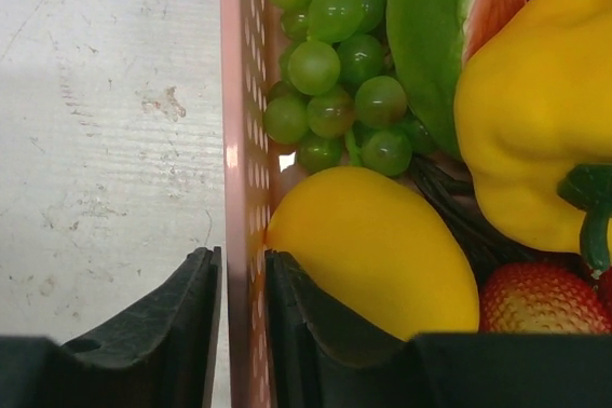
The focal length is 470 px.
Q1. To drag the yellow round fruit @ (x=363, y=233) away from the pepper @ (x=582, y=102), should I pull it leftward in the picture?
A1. Yes.

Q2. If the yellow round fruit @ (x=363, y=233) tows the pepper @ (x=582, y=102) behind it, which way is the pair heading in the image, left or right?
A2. Left.

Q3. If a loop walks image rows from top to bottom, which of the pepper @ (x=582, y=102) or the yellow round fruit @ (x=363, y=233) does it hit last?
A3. The yellow round fruit.

